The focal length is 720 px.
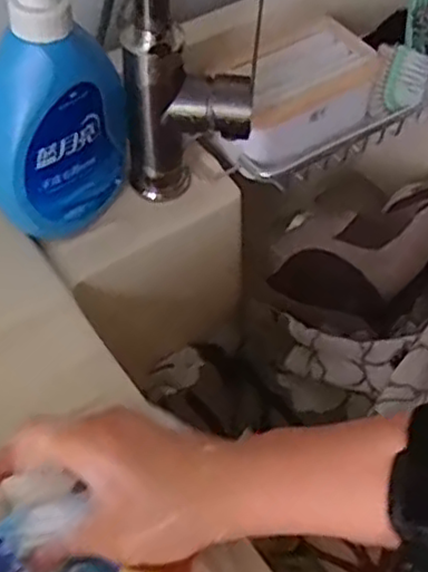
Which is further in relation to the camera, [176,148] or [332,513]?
[176,148]

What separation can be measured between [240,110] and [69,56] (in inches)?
4.57

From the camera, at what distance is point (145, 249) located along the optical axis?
1.830ft

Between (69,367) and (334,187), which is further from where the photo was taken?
(334,187)

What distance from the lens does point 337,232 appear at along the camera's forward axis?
605 millimetres

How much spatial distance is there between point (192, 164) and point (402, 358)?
22.7 centimetres

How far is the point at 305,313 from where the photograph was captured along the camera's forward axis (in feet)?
1.971

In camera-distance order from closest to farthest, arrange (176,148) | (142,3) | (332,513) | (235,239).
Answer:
(332,513) → (142,3) → (176,148) → (235,239)

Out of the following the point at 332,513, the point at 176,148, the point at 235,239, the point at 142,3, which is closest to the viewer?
the point at 332,513

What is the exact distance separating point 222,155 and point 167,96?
0.117 m

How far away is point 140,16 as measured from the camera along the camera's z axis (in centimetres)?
42.9

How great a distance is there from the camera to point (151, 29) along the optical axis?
43.1 cm

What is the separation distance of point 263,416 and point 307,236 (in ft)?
0.506

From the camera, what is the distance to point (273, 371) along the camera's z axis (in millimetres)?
630

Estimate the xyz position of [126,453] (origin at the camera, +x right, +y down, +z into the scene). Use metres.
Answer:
(-0.043, 0.082, 0.352)

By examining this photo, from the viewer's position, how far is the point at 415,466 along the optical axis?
309 mm

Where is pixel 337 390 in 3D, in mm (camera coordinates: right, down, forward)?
(103, 88, 603)

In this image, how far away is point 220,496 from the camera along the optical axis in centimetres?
34.9

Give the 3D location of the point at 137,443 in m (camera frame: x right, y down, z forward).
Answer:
(-0.038, 0.078, 0.355)

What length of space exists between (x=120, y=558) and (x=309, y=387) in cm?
28.3

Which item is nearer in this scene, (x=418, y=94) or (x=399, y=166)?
(x=418, y=94)

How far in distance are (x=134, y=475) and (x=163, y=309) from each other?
0.269 metres

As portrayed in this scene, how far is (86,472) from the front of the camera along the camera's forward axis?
0.354 meters
